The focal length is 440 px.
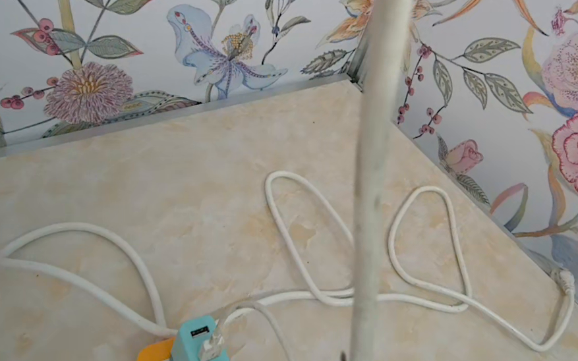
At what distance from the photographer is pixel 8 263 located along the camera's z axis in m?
0.419

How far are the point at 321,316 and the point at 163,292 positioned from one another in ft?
0.497

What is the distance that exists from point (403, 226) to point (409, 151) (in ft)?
0.523

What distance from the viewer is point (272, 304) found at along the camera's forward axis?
0.457 meters

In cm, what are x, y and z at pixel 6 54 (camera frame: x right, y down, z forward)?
(-25.7, -11.3, 45.2)

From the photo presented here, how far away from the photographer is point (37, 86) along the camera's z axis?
49.4 cm

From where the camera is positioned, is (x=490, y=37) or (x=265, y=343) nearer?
(x=265, y=343)

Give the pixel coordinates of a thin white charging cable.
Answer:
(381, 102)

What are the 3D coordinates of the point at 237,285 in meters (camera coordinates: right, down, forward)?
(-0.046, 0.095, 0.460)

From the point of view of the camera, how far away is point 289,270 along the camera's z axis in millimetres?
487

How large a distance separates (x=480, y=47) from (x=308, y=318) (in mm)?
473

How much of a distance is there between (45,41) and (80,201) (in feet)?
0.490

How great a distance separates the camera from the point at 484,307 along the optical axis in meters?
0.502

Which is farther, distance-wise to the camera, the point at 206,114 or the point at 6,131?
the point at 206,114

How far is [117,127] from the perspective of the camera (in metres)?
0.571

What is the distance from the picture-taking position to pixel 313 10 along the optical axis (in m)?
0.663

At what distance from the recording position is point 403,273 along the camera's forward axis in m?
0.517

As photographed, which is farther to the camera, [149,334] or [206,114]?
[206,114]
